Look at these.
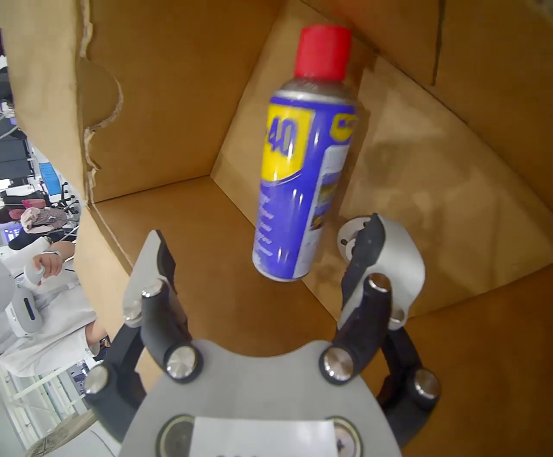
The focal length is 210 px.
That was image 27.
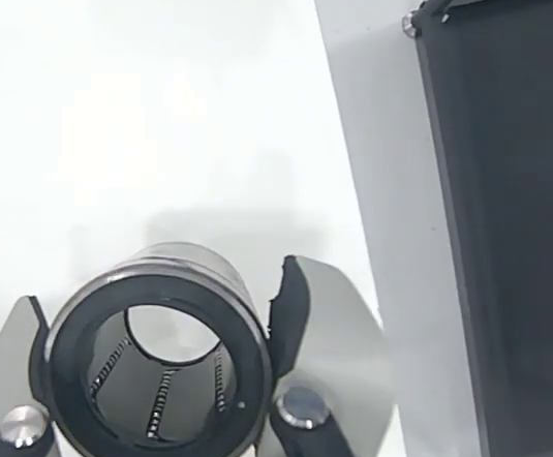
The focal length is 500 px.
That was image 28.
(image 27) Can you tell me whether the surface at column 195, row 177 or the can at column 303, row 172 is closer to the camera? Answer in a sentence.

The can at column 303, row 172 is nearer the lens.

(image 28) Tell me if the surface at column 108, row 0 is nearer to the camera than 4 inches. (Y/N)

N

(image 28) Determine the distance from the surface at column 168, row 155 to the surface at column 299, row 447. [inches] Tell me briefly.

Close to 5.4 inches.

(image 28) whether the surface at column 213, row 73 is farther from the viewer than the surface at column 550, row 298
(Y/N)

N

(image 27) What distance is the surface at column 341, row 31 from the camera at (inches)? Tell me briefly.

4.4 inches.

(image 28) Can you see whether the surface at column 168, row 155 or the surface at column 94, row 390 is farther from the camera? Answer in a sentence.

The surface at column 168, row 155 is the farther one.

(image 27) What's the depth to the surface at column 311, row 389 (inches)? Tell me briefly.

About 2.0 inches from the camera.

